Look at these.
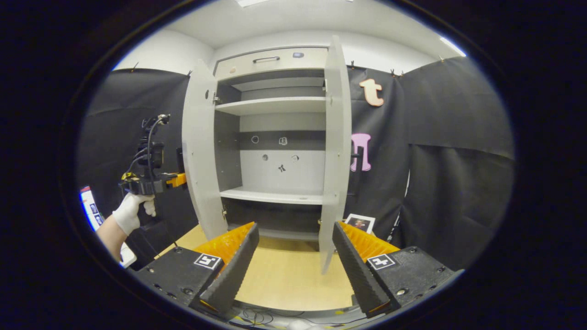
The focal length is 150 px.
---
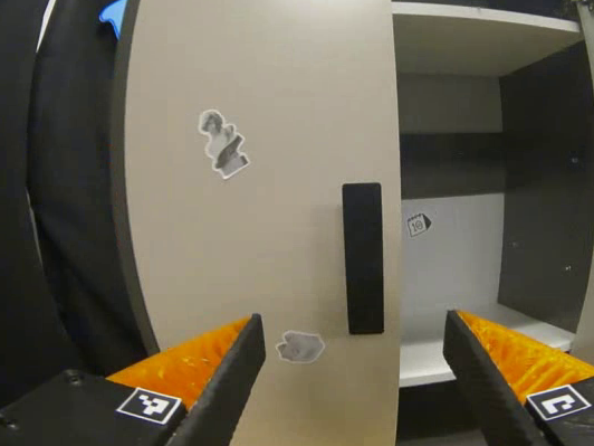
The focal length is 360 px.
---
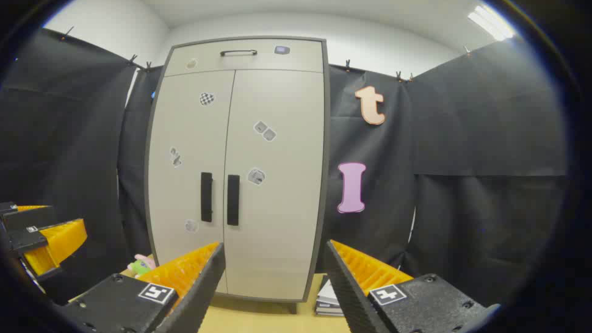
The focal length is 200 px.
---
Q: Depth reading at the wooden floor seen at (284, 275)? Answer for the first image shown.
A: 369 mm
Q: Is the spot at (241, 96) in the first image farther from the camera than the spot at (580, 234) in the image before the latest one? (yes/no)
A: yes
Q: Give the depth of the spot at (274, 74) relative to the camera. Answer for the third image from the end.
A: 354 mm
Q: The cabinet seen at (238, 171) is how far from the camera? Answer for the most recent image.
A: 484 mm
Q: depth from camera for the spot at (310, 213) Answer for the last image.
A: 496 mm
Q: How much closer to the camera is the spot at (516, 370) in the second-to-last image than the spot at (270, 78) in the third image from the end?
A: 290 mm
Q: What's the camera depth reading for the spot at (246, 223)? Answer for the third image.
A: 486 mm
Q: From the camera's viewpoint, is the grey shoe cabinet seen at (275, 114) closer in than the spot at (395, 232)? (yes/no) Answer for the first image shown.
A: yes
